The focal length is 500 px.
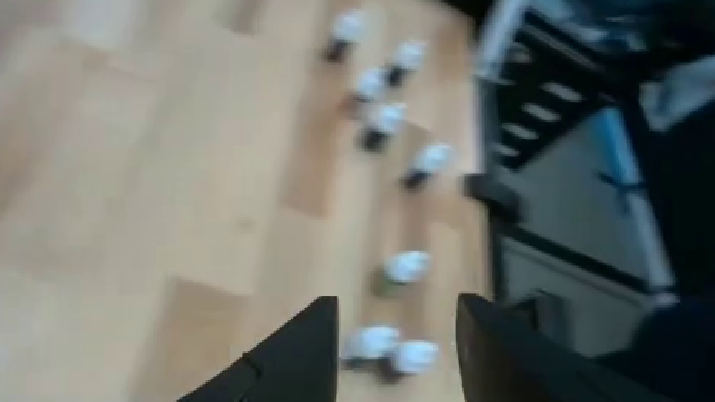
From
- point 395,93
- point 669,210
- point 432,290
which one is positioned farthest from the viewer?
point 669,210

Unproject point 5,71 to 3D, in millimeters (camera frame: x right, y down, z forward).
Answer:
(-215, -79, 306)

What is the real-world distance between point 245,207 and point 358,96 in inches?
6.13

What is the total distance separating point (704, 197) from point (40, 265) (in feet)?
7.93

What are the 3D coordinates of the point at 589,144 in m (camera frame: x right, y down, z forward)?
(1.148, -0.279, 2.491)

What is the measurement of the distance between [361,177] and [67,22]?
233mm

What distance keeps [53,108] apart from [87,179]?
54mm

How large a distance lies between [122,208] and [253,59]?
176mm

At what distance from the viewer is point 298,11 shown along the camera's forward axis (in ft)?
1.55

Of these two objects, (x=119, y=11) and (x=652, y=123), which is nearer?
(x=119, y=11)

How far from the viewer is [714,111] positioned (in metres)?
2.17

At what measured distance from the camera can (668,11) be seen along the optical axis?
65.5 cm

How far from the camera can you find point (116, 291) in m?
0.27

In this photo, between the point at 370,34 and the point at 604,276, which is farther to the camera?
the point at 604,276

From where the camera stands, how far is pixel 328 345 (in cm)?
8.4

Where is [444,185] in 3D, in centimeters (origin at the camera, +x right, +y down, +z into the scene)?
(7.6, -1.3, 43.9)

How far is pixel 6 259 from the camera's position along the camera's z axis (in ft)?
0.82

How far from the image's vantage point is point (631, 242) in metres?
2.19

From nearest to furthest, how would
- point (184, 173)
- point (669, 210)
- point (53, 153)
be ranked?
point (53, 153), point (184, 173), point (669, 210)

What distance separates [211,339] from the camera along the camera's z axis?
276 millimetres

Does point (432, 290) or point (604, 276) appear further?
point (604, 276)

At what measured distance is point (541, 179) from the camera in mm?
2119

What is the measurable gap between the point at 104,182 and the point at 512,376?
0.28 meters
